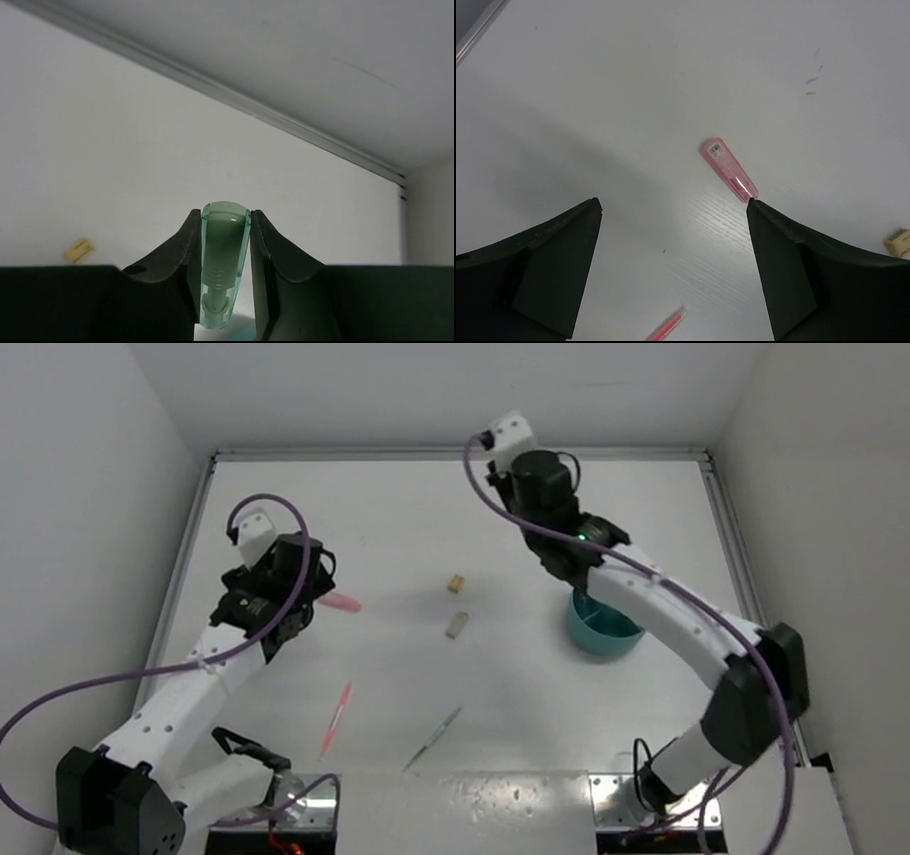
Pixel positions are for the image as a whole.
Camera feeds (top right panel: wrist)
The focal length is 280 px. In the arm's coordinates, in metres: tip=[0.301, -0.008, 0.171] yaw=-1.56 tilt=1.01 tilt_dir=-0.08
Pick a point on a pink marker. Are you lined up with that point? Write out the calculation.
Pink marker: pixel (729, 169)
Going straight down, the gripper lands at: (658, 207)
Gap right in the image ≈ 0.079 m
Gap up in the image ≈ 0.041 m
Image right, in the arm's axes = (cos(yaw), sin(yaw)) = (cos(-1.56), sin(-1.56)) = (0.011, -1.000)
Image up, in the arm's axes = (-sin(yaw), cos(yaw)) = (1.000, 0.011)
Move = gap right × image right + gap up × image up = 0.079 × (0.011, -1.000) + 0.041 × (1.000, 0.011) = (0.042, -0.079) m
Goal = tip + move = (0.301, -0.008) + (0.042, -0.079) = (0.343, -0.087) m
Distance to move = √(0.042² + (-0.079)²) = 0.089 m
Lined up (within 0.02 m)? 0.089 ≥ 0.02, so no
